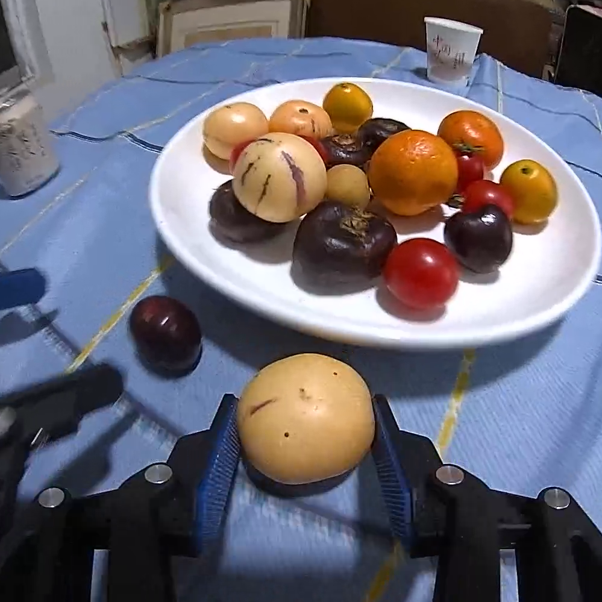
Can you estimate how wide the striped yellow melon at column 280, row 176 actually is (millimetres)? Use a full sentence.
The striped yellow melon at column 280, row 176 measures 39 mm across.
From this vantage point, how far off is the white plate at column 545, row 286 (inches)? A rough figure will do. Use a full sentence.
Along the camera's viewing axis, the white plate at column 545, row 286 is 6 in out.
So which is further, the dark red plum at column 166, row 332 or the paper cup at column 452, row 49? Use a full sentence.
Comparing the paper cup at column 452, row 49 and the dark red plum at column 166, row 332, the more distant object is the paper cup.
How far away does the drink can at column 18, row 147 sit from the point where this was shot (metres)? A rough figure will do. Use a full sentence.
The distance between the lens and the drink can at column 18, row 147 is 0.22 m.
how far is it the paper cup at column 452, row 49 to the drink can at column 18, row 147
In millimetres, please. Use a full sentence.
Measured point to point, the paper cup at column 452, row 49 and the drink can at column 18, row 147 are 460 mm apart.
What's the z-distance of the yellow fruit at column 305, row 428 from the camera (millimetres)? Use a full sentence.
The yellow fruit at column 305, row 428 has a depth from the camera of 101 mm.
